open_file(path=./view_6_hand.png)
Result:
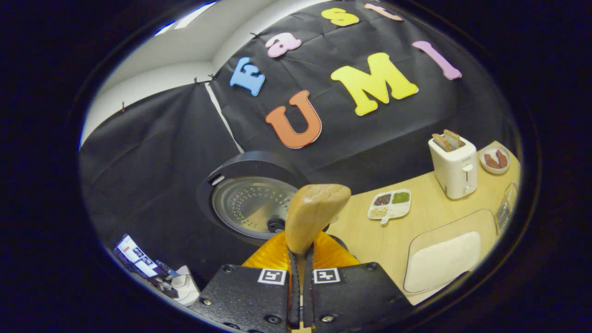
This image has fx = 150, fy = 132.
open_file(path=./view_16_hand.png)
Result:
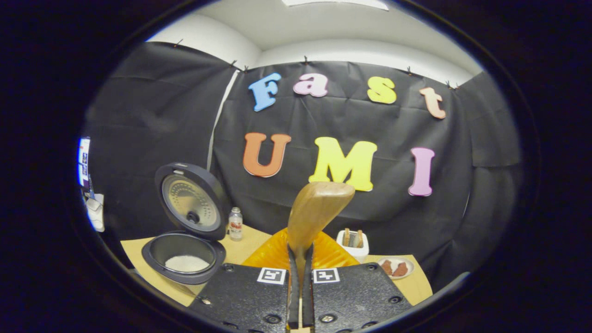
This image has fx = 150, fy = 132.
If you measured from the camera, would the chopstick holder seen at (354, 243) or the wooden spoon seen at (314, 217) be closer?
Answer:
The wooden spoon.
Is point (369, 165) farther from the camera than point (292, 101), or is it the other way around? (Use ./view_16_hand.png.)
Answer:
Point (292, 101).
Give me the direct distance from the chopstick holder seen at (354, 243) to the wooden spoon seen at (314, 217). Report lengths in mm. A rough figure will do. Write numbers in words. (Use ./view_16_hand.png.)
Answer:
Five hundred forty-six millimetres.
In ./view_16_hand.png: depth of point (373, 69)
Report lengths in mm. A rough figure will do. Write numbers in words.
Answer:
Seven hundred eighty-six millimetres.
